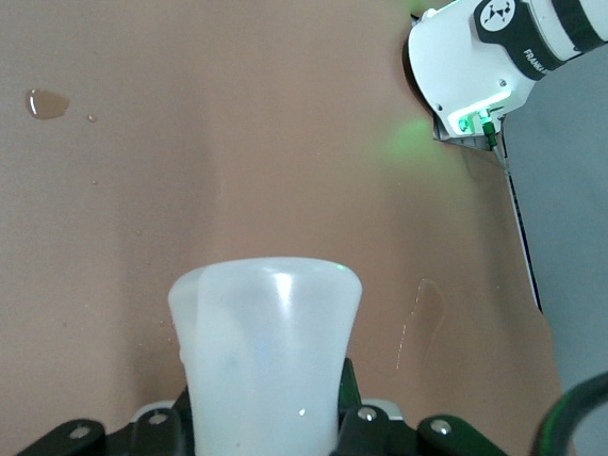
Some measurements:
Q: I need to know which is nearer the camera, the spot at (x=94, y=390) or the sauce bottle at (x=265, y=355).
A: the sauce bottle at (x=265, y=355)
Q: Camera distance of the spot at (x=39, y=229), in cm? A rough figure will do. Write numbers in words.
A: twenty-three centimetres
Q: Depth order question: does the spot at (x=249, y=129) come after the spot at (x=380, y=434) going away from the camera?
A: yes
Q: Give me the direct distance from the spot at (x=249, y=129) to the sauce bottle at (x=265, y=355). Measure in cm. A rough figure will do. Write numbers in words.
A: twenty-six centimetres
Q: Please tell me the depth of the spot at (x=142, y=300) as seen from the camera. Measure in cm. A rough figure will do. Write numbers in words.
A: twenty-six centimetres
Q: How far from the camera would you say the spot at (x=396, y=300) is, in cm? A rough figure will do. Write numbers in words.
A: forty-two centimetres
